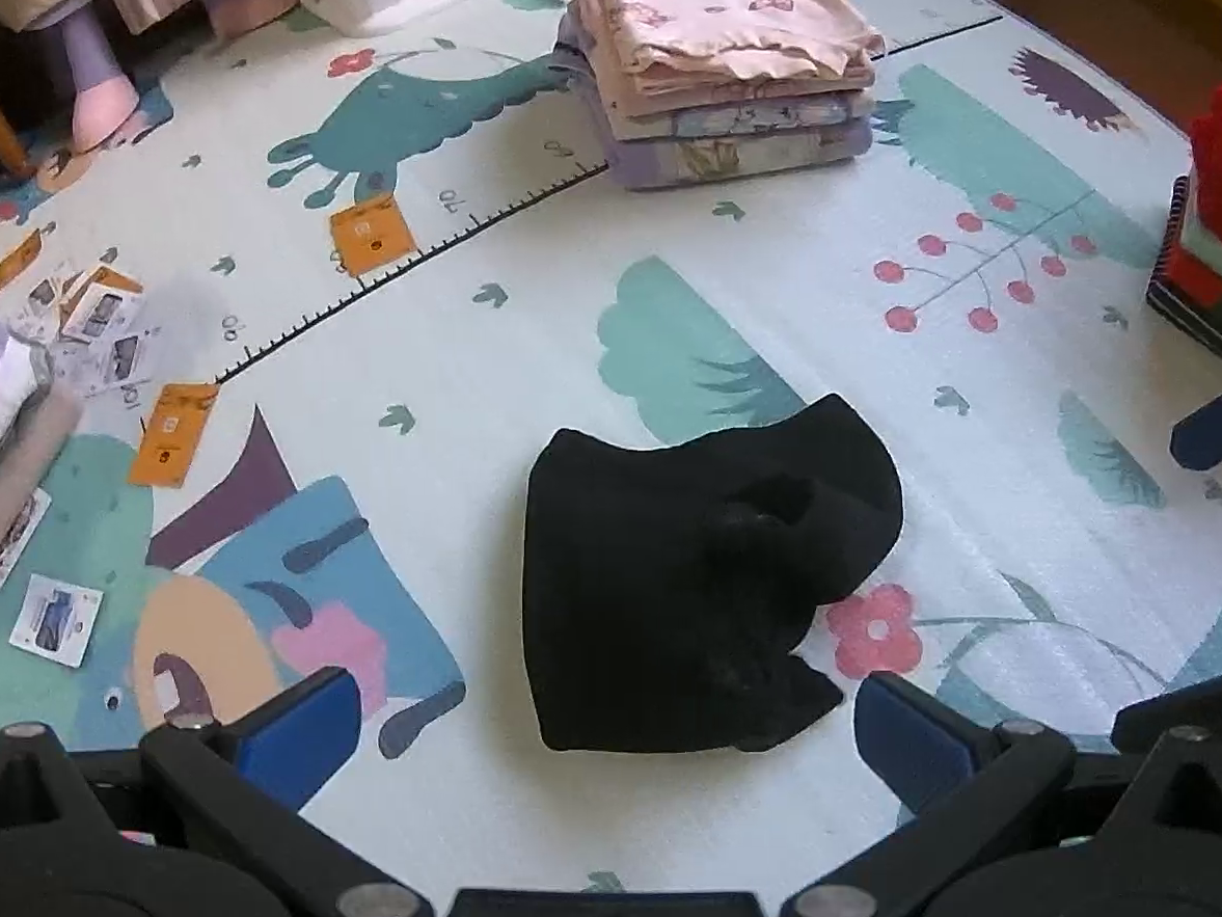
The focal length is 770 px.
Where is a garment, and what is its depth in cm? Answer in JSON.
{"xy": [676, 572], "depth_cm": 35.7}
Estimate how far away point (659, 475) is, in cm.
44.6
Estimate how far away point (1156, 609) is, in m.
0.401
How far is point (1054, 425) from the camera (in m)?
0.465
